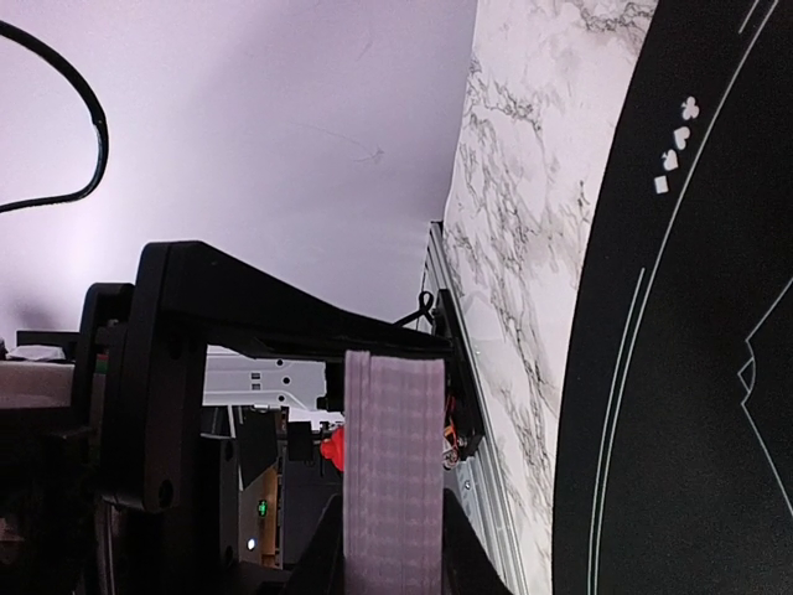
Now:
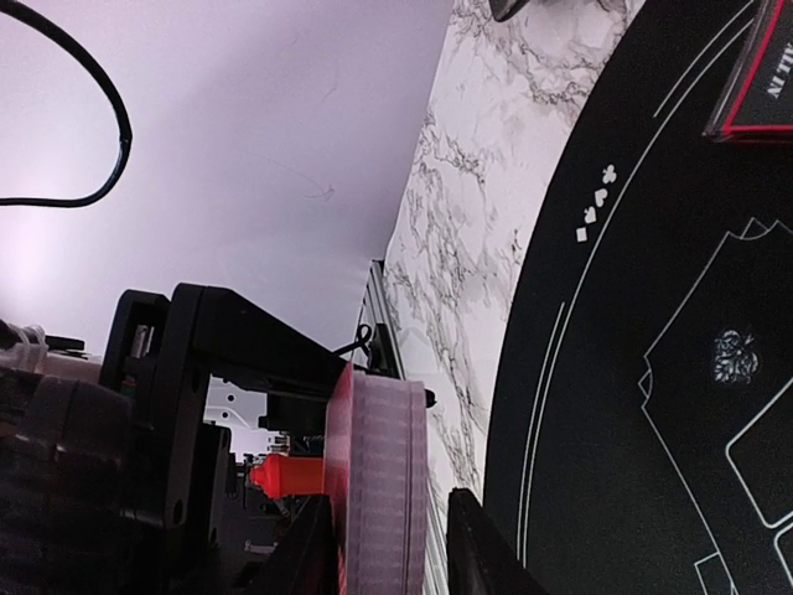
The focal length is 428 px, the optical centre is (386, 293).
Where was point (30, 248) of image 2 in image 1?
[79, 244]
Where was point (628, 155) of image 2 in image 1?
[712, 83]
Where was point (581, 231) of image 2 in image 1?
[661, 180]
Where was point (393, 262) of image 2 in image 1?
[452, 223]
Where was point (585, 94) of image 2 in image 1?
[648, 15]
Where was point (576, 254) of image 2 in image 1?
[656, 209]
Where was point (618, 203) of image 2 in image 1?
[705, 144]
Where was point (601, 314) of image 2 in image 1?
[690, 283]
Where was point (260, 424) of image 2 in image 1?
[319, 406]
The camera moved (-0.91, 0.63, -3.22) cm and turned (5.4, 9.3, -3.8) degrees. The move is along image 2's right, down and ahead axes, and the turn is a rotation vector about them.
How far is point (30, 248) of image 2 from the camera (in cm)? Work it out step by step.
Match in image 1: (79, 244)
Lens distortion: too large to triangulate
Depth by eye ≈ 54.2 cm
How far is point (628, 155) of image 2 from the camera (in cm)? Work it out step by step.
Match in image 1: (712, 83)
Lens distortion: too large to triangulate
Depth by eye ≈ 15.7 cm
